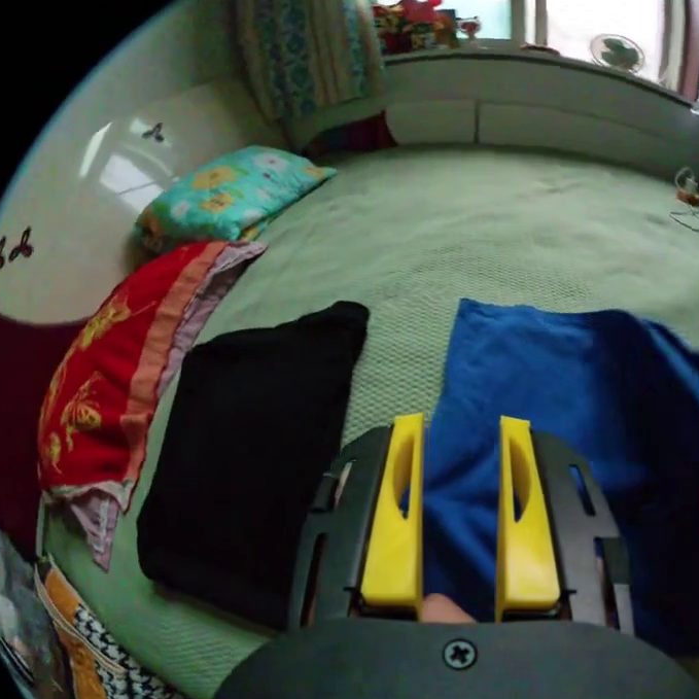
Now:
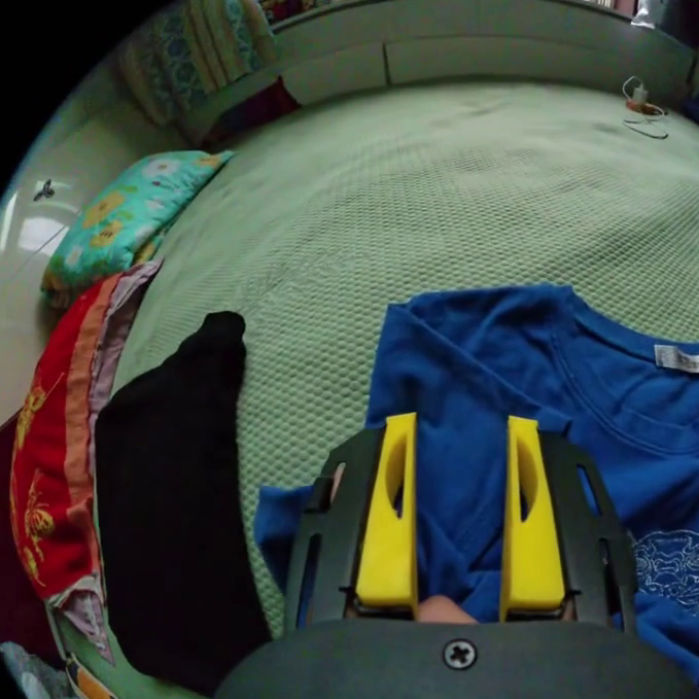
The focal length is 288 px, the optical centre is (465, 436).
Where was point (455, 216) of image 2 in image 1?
[531, 281]
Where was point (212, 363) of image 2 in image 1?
[343, 335]
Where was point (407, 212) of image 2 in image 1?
[496, 270]
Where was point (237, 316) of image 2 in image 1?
[364, 308]
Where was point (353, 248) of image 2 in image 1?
[456, 287]
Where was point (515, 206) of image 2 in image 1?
[574, 281]
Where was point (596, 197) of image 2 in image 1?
[634, 282]
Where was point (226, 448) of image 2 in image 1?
[343, 397]
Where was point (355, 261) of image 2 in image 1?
[457, 297]
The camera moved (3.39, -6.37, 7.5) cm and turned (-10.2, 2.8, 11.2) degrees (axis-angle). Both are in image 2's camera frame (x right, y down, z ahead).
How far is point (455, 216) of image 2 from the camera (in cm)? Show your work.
Same point in image 1: (531, 281)
Lens distortion: too large to triangulate
Depth by eye ≈ 22.9 cm
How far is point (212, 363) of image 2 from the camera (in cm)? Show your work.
Same point in image 1: (343, 335)
Lens distortion: too large to triangulate
Depth by eye ≈ 16.2 cm
